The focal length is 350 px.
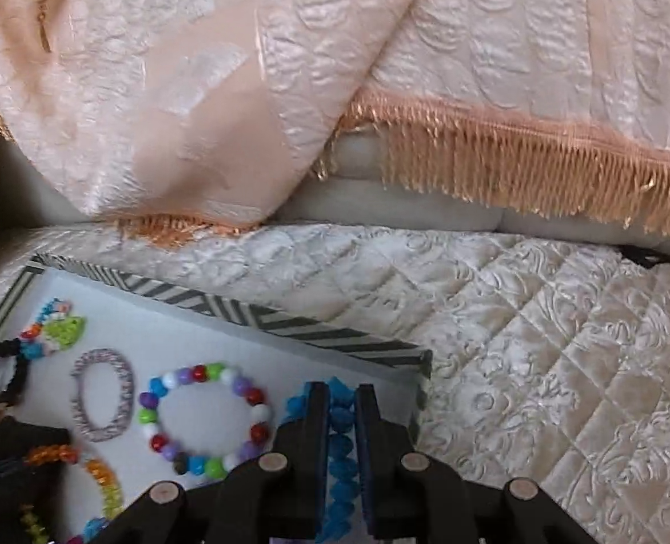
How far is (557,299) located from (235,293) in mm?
196

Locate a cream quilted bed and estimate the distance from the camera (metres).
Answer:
(580, 399), 0.132 metres

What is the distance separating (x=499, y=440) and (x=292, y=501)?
0.109 metres

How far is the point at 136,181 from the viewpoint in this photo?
0.193 metres

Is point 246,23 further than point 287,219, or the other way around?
point 287,219

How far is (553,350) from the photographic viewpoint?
0.153m

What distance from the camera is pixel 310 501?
0.210 ft

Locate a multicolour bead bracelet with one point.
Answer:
[206,416]

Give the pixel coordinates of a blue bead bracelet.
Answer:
(338, 456)

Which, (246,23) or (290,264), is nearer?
(246,23)

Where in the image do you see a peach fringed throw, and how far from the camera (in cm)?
[351, 57], 13.5 cm

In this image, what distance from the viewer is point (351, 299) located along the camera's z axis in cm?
19.5

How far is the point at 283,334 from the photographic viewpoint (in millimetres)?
158

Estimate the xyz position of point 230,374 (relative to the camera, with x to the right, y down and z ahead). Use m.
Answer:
(-0.052, 0.050, 0.163)

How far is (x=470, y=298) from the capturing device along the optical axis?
18.3 cm

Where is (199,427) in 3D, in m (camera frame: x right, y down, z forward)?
(-0.067, 0.075, 0.150)

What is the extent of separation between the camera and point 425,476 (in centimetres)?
6.7

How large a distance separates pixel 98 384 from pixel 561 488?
0.843ft

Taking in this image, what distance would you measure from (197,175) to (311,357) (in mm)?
124

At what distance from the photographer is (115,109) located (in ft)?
0.639

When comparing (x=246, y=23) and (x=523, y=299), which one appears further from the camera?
(x=523, y=299)
